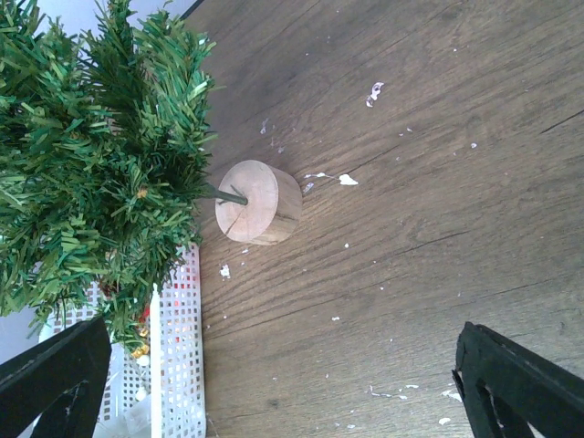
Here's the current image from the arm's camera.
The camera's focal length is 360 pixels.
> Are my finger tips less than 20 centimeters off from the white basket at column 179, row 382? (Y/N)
N.
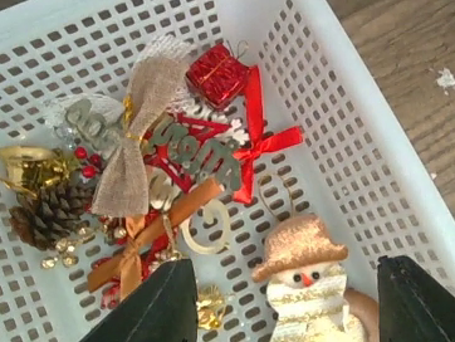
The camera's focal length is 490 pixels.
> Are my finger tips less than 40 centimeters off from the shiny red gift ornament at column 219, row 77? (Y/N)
Y.
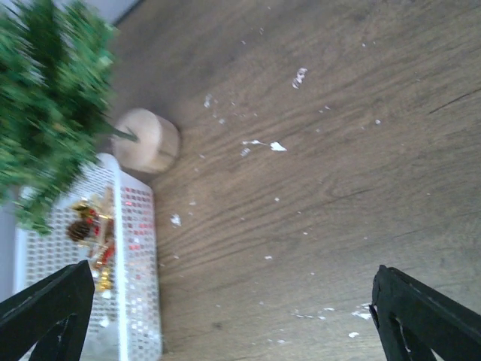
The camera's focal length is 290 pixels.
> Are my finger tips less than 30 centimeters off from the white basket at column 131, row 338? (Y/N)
N.
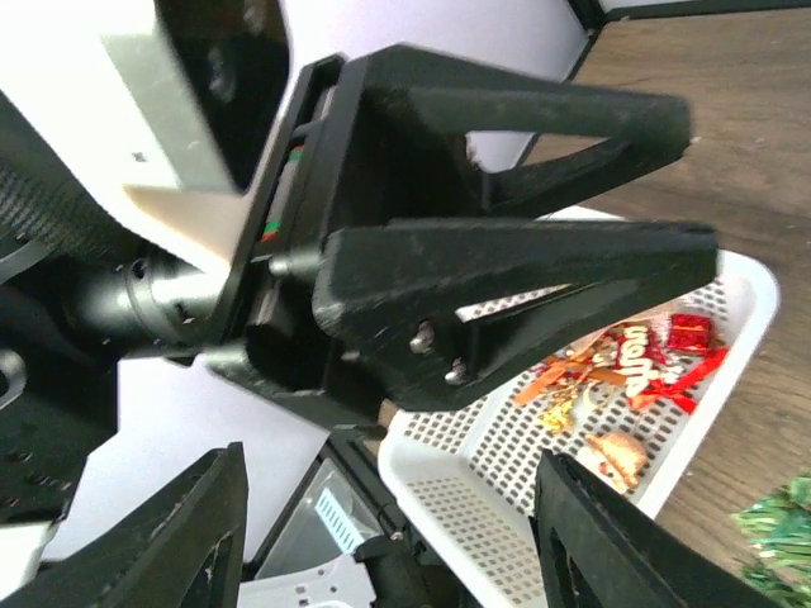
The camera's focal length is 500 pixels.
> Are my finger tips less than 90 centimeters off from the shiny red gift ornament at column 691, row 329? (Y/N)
Y.
